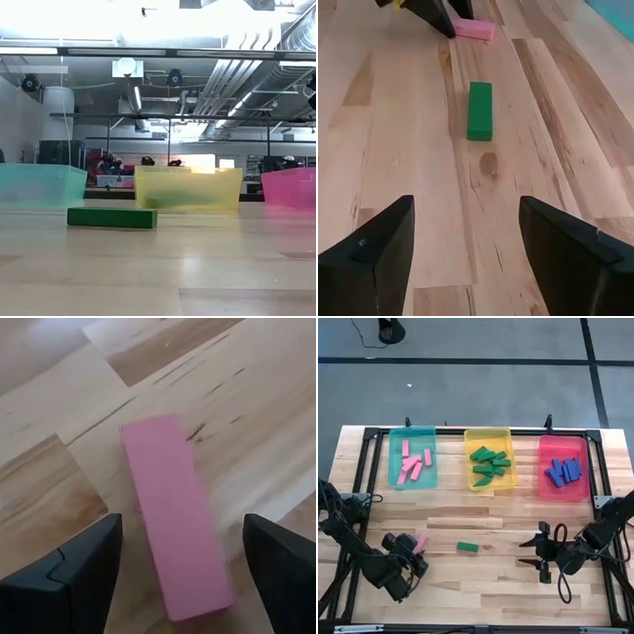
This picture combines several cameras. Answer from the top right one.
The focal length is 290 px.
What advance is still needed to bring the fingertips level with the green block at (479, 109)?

The green block at (479, 109): 188 mm.

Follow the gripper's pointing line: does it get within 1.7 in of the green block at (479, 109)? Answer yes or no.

yes

